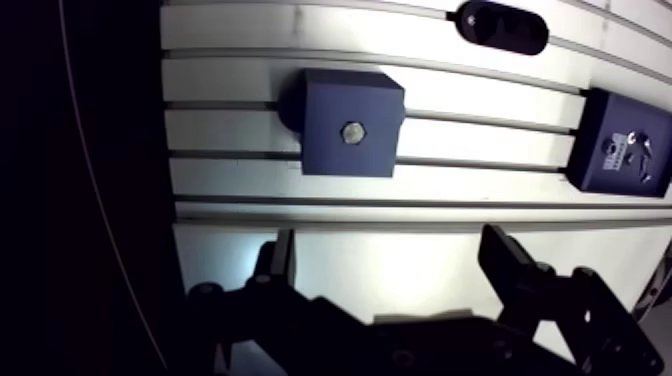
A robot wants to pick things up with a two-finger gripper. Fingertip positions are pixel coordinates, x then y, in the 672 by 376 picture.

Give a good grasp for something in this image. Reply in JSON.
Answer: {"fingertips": [[293, 94], [401, 78]]}

